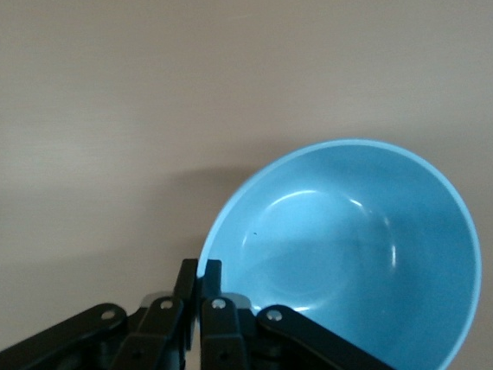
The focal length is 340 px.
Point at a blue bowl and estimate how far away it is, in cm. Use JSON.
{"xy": [350, 233], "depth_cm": 18.9}
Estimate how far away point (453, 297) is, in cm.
16.1
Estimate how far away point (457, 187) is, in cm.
24.4
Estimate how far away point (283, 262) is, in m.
0.189
